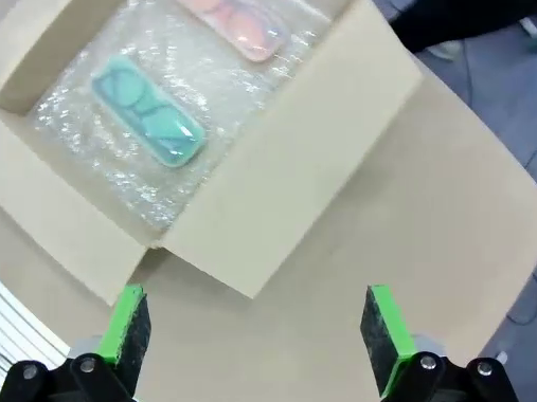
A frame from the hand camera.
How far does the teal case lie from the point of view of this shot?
Around 16.7 inches.

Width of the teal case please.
Around 2.3 inches.

